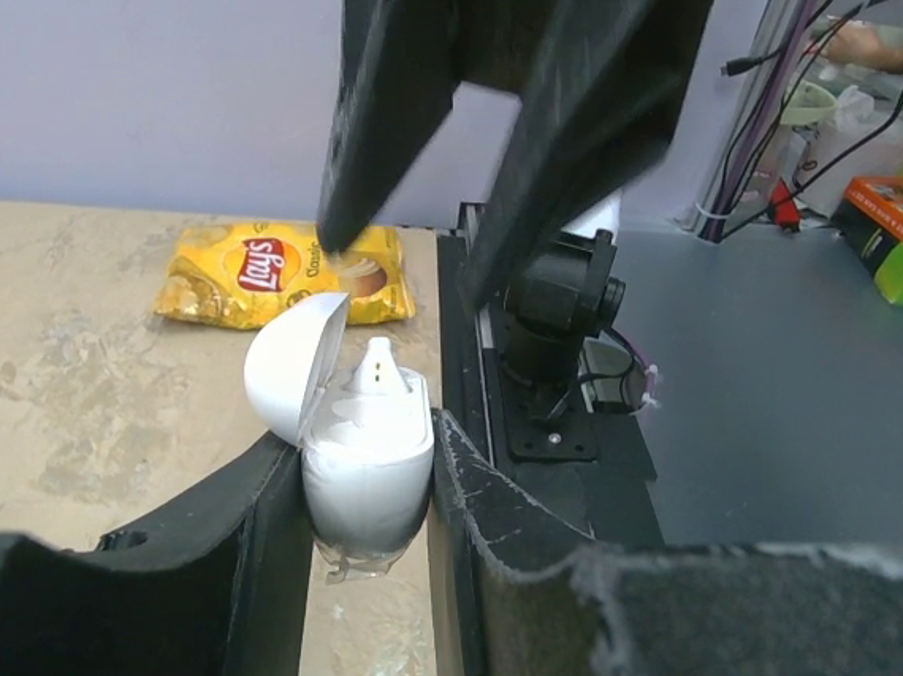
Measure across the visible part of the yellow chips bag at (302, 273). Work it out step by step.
Actual size ≈ 22.5 cm
Edge pixels: (168, 279), (401, 269)
Size in the image = √((401 − 168)² + (279 − 269)²) = 233 px
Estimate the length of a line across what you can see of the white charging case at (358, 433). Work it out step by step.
Actual size ≈ 5.0 cm
Edge pixels: (294, 306), (411, 539)
Size in the image = √((411 − 294)² + (539 − 306)²) = 261 px
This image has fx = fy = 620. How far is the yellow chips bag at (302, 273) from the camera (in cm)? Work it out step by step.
Depth = focal length × actual size / size in the image = 620 × 22.5 / 233 = 59.9 cm
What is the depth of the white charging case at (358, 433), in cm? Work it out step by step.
Depth = focal length × actual size / size in the image = 620 × 5.0 / 261 = 11.9 cm
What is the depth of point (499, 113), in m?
0.701
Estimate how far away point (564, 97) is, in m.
0.127
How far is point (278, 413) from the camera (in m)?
0.108
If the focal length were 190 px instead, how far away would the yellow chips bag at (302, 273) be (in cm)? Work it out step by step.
Depth = focal length × actual size / size in the image = 190 × 22.5 / 233 = 18.3 cm
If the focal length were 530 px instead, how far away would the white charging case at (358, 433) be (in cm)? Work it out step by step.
Depth = focal length × actual size / size in the image = 530 × 5.0 / 261 = 10.2 cm
